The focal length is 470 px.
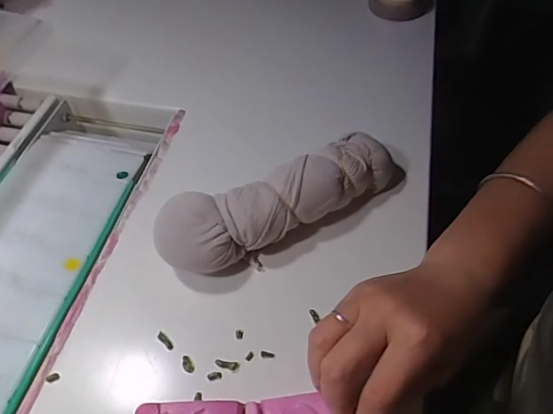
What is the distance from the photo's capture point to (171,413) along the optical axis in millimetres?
278

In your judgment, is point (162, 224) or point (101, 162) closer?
point (162, 224)

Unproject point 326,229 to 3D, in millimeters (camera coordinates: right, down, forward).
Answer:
(42, 19, 403)

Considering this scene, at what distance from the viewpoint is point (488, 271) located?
1.039 ft

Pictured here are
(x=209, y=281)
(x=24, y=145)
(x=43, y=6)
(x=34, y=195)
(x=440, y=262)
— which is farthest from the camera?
(x=43, y=6)

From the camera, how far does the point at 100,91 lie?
0.507 metres

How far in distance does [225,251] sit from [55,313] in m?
0.135

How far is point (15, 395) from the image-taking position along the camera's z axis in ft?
1.032

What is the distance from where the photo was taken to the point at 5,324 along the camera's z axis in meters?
0.342

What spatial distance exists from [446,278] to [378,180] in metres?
0.120

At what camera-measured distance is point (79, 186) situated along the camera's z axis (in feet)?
1.375

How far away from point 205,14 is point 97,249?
0.442 meters

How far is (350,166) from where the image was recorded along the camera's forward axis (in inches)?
15.17

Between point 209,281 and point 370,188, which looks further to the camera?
point 370,188

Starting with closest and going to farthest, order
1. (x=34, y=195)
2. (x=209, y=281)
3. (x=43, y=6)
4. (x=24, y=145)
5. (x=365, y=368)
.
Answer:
(x=365, y=368) < (x=209, y=281) < (x=34, y=195) < (x=24, y=145) < (x=43, y=6)

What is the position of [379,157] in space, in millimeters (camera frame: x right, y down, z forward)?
(88, -42, 401)

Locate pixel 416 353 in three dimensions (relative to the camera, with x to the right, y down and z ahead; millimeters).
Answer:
(78, 82, 264)

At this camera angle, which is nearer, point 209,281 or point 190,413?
point 190,413

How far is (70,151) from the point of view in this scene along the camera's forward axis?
1.470 feet

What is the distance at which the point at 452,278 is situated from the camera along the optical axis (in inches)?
12.23

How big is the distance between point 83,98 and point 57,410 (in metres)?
0.483

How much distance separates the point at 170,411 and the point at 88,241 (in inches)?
6.65

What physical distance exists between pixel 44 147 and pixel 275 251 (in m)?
0.251
